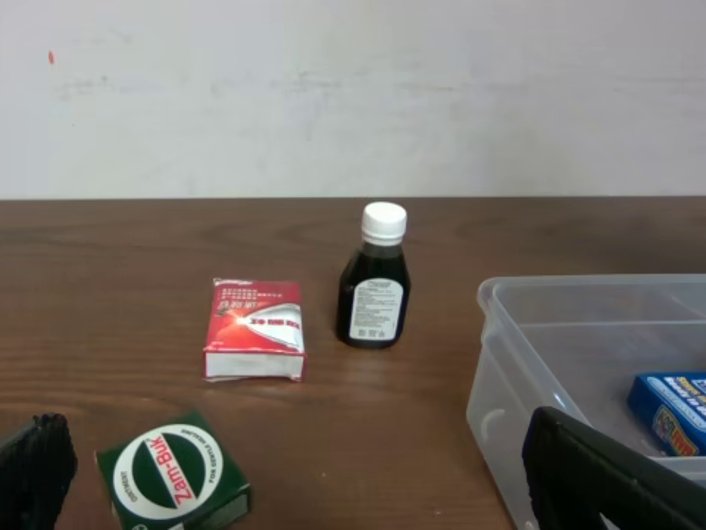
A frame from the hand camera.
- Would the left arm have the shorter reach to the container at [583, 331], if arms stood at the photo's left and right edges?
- No.
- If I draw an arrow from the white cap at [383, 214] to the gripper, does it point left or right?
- Left.
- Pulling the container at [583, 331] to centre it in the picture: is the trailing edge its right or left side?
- Right.
